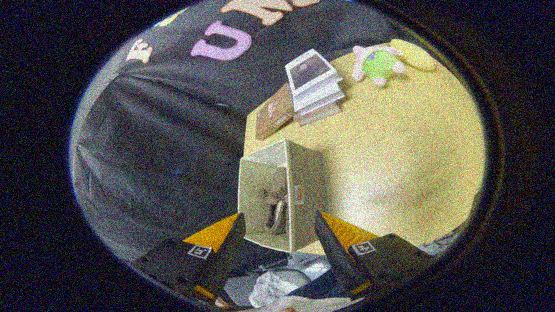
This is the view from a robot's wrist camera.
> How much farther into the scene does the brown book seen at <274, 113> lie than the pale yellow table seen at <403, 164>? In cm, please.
30.6 cm
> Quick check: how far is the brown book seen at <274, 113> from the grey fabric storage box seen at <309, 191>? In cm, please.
40.0 cm
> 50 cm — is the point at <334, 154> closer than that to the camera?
yep
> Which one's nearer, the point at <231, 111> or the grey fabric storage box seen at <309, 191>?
the grey fabric storage box seen at <309, 191>
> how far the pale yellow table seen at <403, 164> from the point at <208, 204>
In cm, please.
87.1 cm
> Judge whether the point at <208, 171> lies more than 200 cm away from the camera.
nope
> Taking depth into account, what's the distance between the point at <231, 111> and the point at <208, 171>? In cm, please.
55.0 cm
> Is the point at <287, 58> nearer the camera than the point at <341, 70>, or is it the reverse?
the point at <341, 70>
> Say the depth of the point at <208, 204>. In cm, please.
69.4 cm
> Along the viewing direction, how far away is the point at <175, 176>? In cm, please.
61.8 cm
